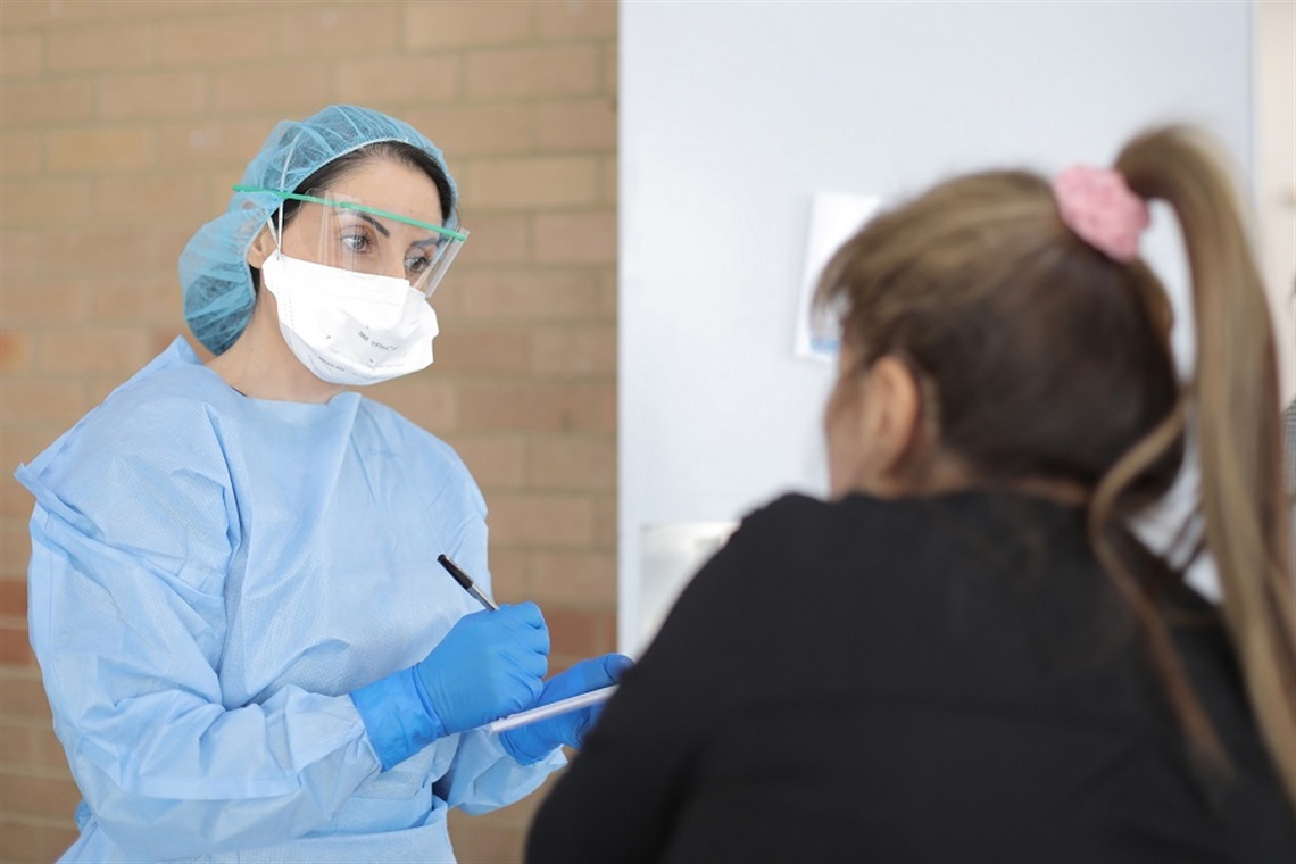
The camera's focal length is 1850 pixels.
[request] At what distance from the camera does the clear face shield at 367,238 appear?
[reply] The depth is 139 cm.
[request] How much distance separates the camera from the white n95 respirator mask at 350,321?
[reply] Its depth is about 138 cm.
